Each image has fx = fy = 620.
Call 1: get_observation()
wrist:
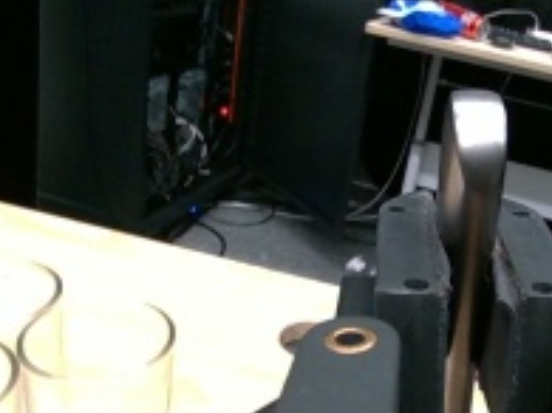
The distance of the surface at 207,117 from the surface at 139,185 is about 1.5ft.
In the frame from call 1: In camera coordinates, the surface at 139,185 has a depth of 5.6ft.
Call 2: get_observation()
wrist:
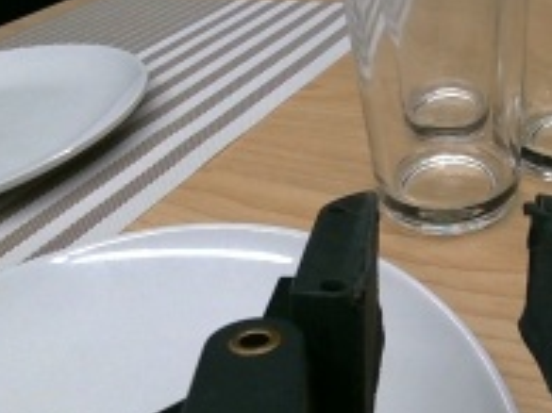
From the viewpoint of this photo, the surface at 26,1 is 4.4ft away.
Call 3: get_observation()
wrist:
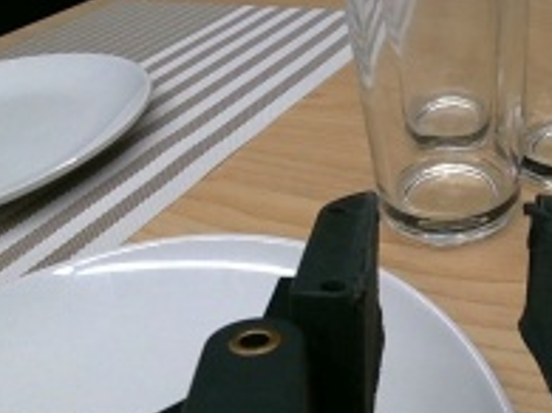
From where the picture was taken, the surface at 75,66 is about 1.4ft away.
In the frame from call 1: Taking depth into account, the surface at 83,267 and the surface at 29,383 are 0.9ft apart.
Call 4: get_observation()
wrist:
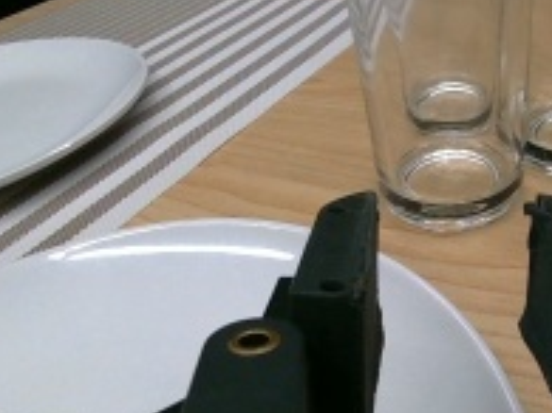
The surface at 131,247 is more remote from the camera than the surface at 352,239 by 0.4ft.
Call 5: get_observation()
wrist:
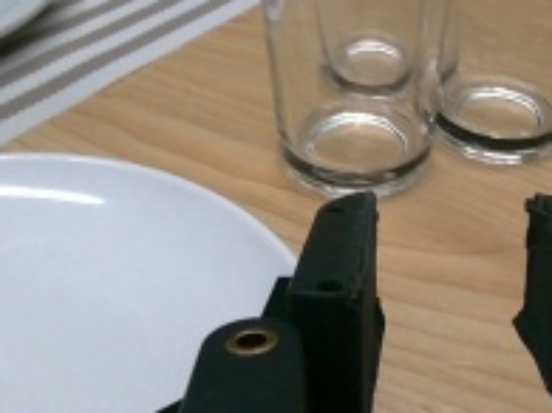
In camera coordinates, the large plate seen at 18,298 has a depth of 0.6ft.
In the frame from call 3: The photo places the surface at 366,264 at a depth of 0.3ft.
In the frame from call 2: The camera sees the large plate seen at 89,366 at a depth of 0.7ft.
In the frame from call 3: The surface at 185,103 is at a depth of 1.3ft.
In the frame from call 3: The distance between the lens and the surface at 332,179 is 0.9ft.
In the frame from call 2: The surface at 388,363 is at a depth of 0.5ft.
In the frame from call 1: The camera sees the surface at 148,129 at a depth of 5.8ft.
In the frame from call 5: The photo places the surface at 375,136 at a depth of 0.7ft.
